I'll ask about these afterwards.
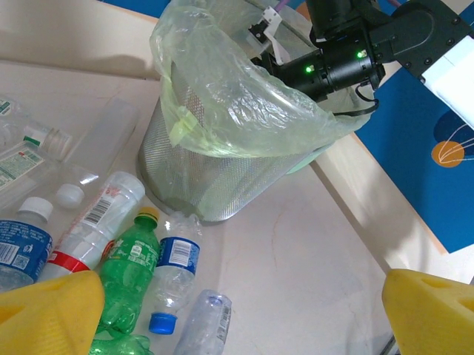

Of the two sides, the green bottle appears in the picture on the left.
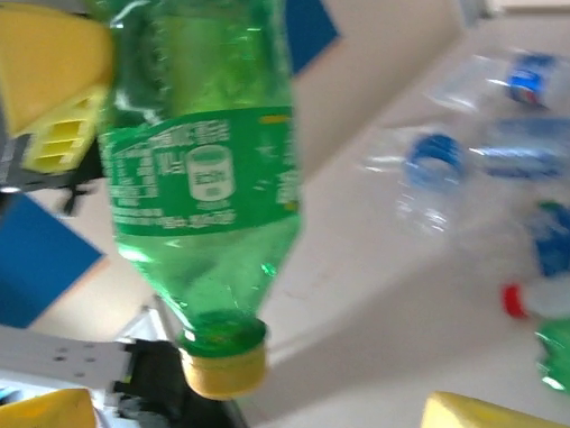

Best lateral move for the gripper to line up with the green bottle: left.
